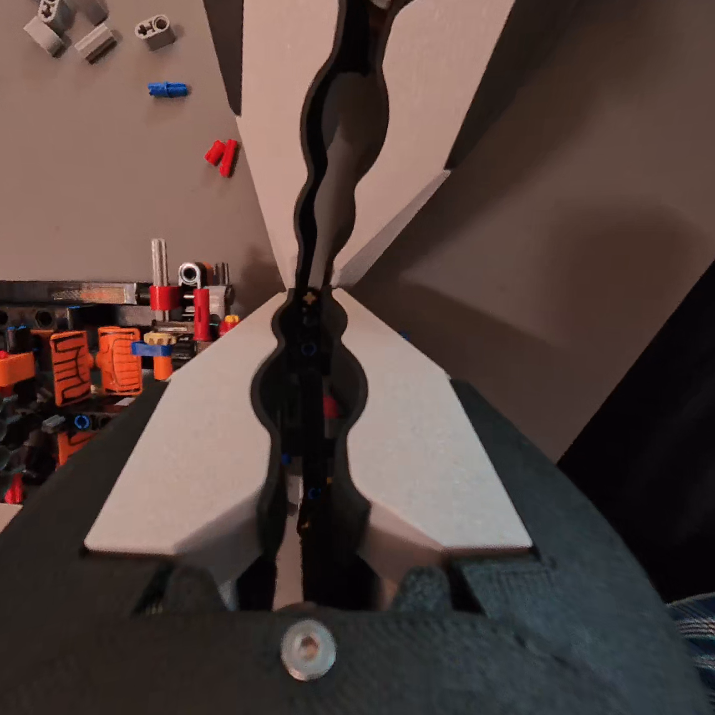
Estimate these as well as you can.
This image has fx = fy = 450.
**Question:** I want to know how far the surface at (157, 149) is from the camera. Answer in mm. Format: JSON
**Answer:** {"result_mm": 182}

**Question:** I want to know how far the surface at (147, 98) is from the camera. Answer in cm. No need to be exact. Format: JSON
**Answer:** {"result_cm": 18}

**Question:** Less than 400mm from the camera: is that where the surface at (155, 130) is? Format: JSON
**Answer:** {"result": true}

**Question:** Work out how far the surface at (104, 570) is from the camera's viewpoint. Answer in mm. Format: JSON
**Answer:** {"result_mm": 59}

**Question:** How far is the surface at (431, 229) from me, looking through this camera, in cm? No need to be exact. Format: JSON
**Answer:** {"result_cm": 19}

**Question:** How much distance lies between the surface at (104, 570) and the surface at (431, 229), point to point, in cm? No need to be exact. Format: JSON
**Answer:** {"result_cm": 17}

